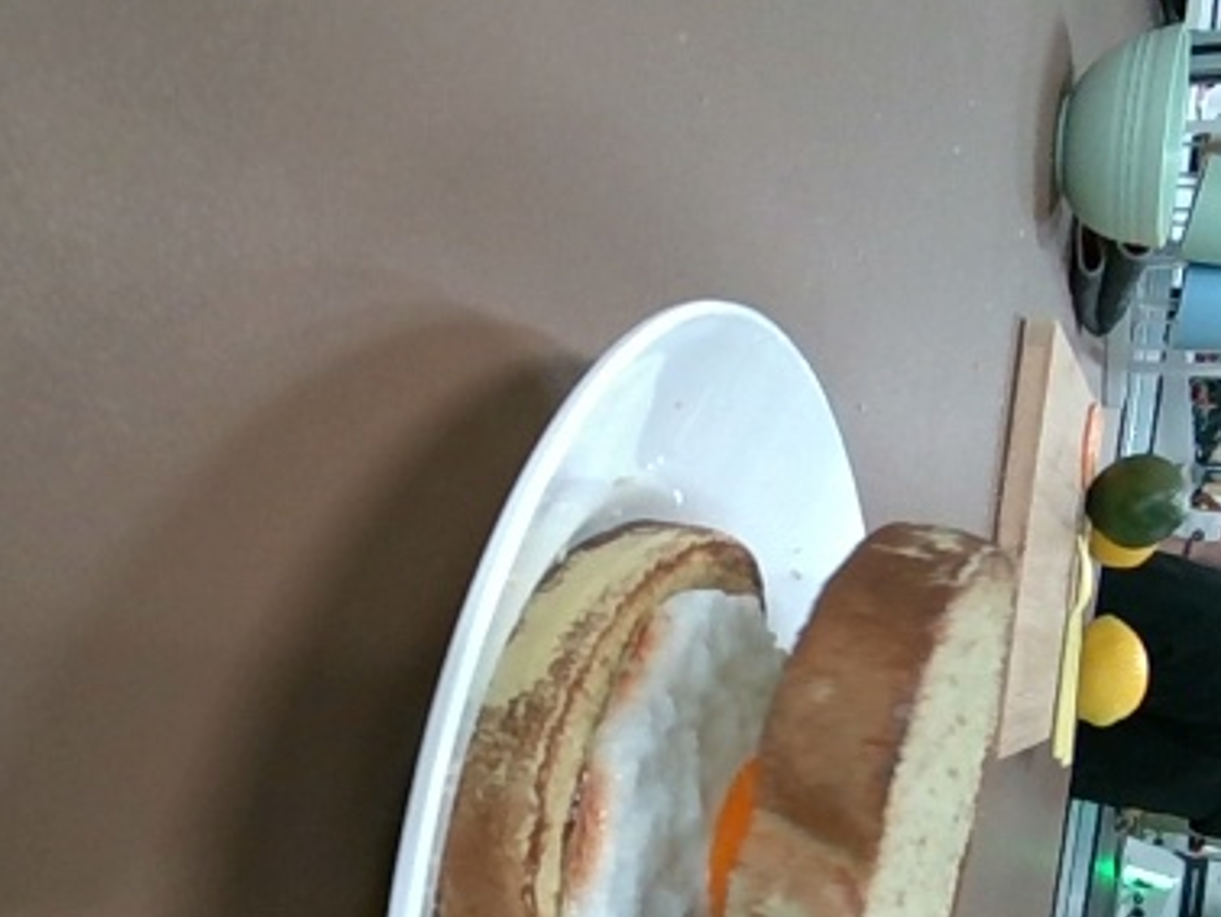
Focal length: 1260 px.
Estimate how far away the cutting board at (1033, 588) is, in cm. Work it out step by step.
True size: about 24.8 cm
Endpoints: (1016, 751), (1061, 329)
Size in the image = sqrt((1061 - 1016)^2 + (751 - 329)^2) = 424 px
Distance from the camera = focal length * true size / size in the image = 1260 * 24.8 / 424 = 73.7 cm
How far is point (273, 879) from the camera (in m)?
0.165
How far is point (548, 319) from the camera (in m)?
0.214
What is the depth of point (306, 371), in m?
0.160
